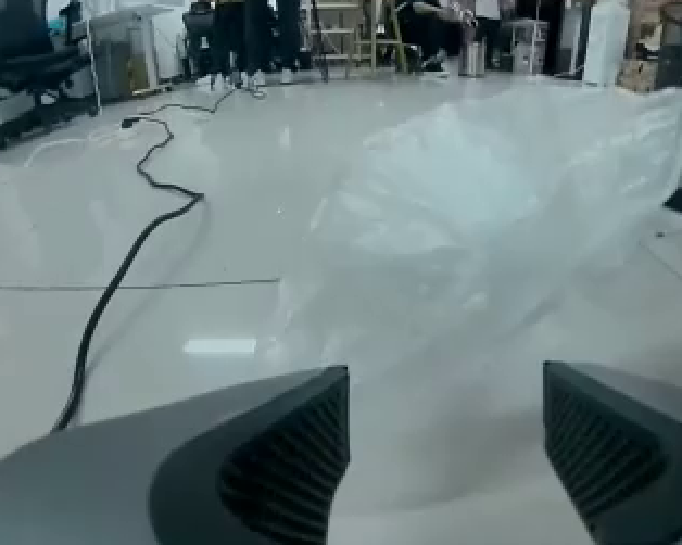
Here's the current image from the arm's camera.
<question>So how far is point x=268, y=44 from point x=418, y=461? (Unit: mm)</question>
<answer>They're about 2470 mm apart.</answer>
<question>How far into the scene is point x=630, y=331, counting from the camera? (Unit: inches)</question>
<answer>6.8 in or so.</answer>
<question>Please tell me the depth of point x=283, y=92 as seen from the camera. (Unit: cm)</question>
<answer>Depth: 168.8 cm.</answer>
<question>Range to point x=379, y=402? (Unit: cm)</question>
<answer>The depth is 18.5 cm.</answer>
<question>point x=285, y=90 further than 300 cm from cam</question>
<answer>No.</answer>
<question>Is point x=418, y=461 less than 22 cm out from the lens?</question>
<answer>Yes.</answer>
